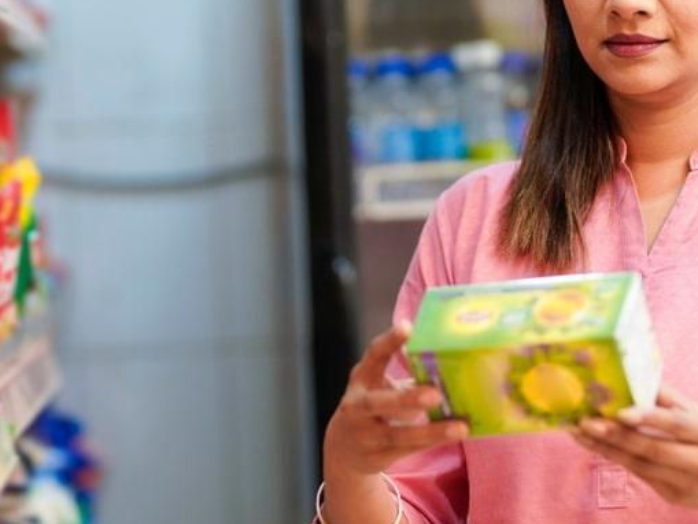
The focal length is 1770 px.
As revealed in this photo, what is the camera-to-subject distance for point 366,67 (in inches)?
151

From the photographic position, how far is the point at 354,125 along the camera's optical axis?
3829mm

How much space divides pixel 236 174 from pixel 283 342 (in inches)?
15.5

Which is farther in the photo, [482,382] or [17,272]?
[17,272]

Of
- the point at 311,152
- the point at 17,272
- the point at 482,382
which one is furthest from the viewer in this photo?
the point at 311,152

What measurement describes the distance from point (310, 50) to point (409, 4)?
0.55 meters

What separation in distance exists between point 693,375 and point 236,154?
2.39 meters

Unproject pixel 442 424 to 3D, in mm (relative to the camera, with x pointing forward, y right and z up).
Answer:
(1491, 79, -137)

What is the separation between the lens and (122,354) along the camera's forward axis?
4.03 metres

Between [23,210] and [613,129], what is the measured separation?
1.02 metres

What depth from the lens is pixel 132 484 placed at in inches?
159

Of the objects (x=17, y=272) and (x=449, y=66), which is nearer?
(x=17, y=272)

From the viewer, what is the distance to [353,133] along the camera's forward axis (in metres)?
3.74

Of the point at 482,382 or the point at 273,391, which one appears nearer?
the point at 482,382

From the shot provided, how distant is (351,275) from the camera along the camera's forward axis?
11.5 ft

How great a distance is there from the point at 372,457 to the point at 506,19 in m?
2.52

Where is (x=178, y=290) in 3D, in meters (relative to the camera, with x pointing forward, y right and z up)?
(4.03, -0.38, -0.06)

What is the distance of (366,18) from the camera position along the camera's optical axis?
3942 mm

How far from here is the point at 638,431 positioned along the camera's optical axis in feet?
4.75

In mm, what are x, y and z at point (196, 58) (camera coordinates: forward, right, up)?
(4000, -343, 459)

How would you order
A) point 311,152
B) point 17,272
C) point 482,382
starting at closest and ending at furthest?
point 482,382
point 17,272
point 311,152

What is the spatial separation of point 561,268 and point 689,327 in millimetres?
149

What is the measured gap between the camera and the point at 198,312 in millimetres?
4034
